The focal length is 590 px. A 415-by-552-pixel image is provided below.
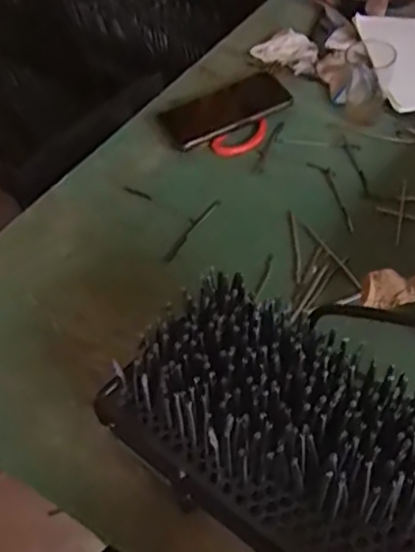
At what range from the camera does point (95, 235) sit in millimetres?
664

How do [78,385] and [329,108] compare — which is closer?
[78,385]

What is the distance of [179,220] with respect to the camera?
2.228 feet

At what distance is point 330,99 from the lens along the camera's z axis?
0.789m

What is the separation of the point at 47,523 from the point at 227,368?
837 mm

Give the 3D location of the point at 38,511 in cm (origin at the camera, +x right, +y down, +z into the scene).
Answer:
(-31.5, 43.9, 109.2)

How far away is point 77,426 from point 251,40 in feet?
2.110

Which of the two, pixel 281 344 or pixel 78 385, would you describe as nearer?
pixel 281 344

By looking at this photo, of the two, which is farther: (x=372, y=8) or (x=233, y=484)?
(x=372, y=8)

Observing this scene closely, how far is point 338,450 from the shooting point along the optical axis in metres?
0.350

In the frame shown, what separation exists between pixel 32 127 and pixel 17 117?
4.1 cm

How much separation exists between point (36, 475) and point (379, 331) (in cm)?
33.0

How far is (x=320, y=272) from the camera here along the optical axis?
1.991ft

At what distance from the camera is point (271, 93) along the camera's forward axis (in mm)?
774

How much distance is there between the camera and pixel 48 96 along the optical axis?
1235 mm

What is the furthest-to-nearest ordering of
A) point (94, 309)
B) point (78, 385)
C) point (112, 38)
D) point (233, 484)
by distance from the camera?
point (112, 38) → point (94, 309) → point (78, 385) → point (233, 484)

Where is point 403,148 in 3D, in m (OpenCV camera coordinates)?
(0.237, -0.153, 0.717)

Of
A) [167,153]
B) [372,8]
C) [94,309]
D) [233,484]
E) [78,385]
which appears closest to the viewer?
[233,484]

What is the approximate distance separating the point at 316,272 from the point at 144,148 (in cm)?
27.3

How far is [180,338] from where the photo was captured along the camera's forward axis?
42.3cm

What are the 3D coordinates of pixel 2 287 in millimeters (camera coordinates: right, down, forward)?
(-218, 13, 649)

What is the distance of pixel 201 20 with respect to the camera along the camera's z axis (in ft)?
4.015

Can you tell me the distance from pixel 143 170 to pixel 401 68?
1.156 feet
